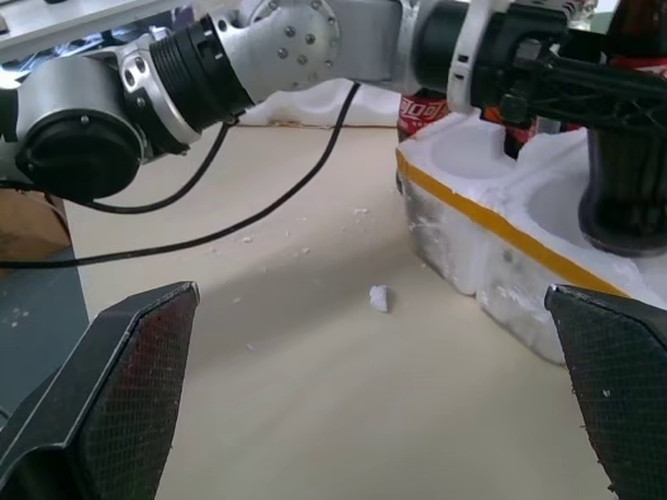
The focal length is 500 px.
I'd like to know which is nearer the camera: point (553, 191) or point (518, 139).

point (553, 191)

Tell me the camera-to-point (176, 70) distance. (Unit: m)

0.275

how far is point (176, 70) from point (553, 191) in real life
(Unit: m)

0.243

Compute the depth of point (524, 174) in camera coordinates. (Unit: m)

0.344

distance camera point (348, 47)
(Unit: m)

0.277

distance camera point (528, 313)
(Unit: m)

0.330

